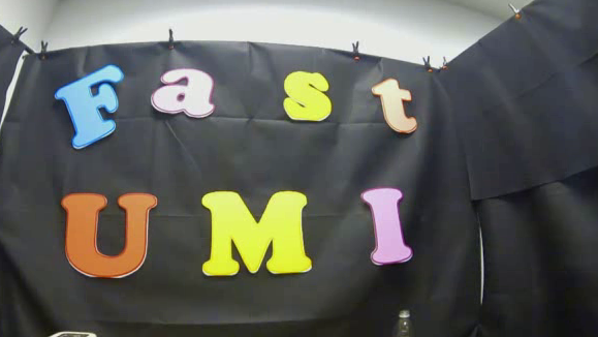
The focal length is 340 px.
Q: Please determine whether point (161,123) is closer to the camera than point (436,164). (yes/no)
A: yes
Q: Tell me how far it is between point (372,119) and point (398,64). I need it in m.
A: 0.39
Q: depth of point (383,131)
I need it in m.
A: 1.21
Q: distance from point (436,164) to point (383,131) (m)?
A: 0.25
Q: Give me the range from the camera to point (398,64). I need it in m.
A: 1.37
